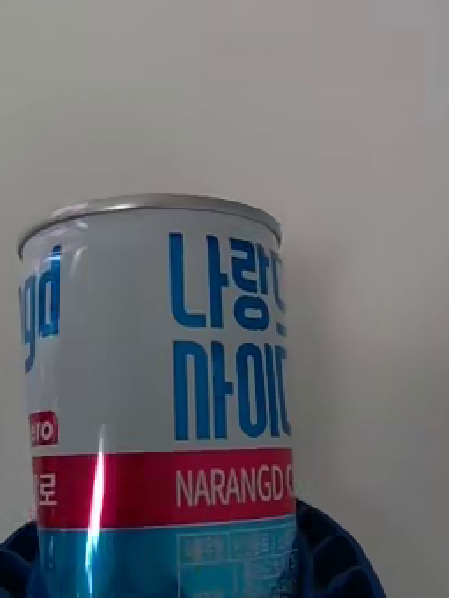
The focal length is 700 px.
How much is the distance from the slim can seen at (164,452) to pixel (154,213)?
Taking depth into account, the slim can seen at (164,452) and pixel (154,213) are 1.5 inches apart.
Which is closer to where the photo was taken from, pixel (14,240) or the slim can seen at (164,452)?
Comparing pixel (14,240) with the slim can seen at (164,452), the nearer to the camera is the slim can seen at (164,452).
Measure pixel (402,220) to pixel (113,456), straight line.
Pixel (402,220) and pixel (113,456) sit about 4.3 inches from each other.
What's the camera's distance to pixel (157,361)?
Seen from the camera, pixel (157,361) lies at a depth of 4.3 inches.
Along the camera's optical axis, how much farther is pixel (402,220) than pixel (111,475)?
The depth gap between pixel (111,475) and the farther pixel (402,220) is 3.0 inches.
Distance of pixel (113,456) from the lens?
The estimated depth of pixel (113,456) from the camera is 4.2 inches.
